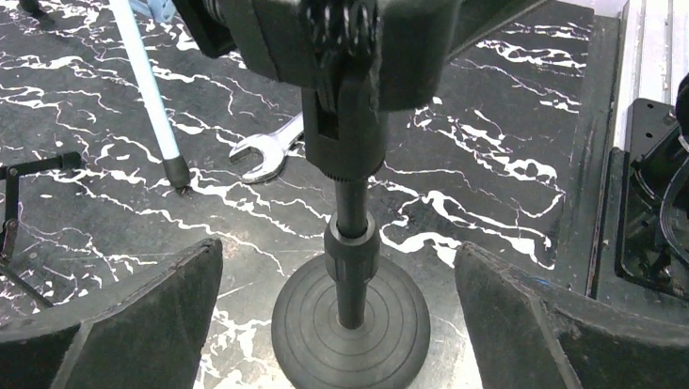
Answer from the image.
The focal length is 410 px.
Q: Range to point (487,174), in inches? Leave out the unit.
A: 14.1
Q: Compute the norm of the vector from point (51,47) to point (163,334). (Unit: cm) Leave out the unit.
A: 49.9
